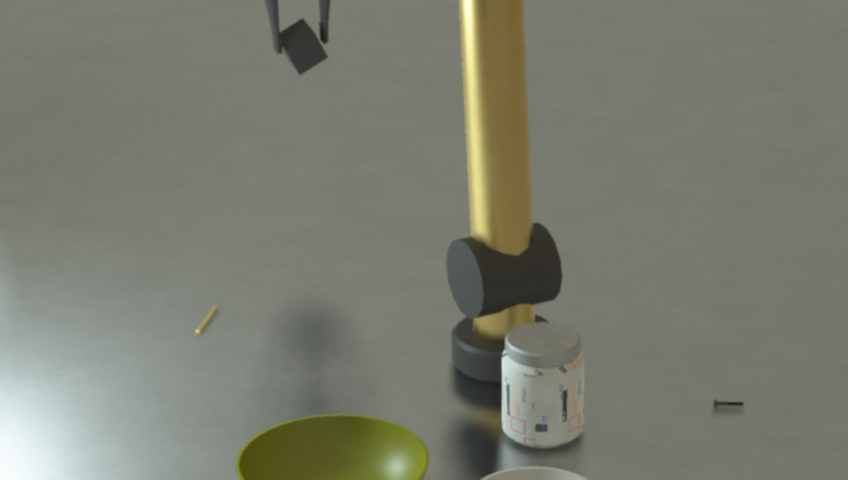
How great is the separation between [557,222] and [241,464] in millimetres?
718

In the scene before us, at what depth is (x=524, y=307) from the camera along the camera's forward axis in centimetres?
226.5

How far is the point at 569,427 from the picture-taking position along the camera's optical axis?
214.0 centimetres

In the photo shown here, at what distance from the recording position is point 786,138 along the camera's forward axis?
9.439 ft

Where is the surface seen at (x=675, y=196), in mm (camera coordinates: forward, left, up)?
(2708, -303, 52)

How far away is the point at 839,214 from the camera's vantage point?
2.649 m

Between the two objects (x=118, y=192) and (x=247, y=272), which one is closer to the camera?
(x=247, y=272)

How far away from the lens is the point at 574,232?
2.614 m

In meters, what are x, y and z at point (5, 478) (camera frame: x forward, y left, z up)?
(2.111, 0.393, -0.224)

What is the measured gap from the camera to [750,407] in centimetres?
221.3

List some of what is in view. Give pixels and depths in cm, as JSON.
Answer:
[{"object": "cube", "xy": [302, 46], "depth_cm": 263.9}]

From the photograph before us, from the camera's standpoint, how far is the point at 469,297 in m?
2.255

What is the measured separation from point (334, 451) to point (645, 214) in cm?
68.9

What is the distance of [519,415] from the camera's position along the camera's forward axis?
84.03 inches

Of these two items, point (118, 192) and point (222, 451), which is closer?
point (222, 451)

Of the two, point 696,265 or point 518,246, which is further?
point 696,265

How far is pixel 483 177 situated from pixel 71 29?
128.6 cm

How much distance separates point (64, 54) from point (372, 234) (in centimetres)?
80.6
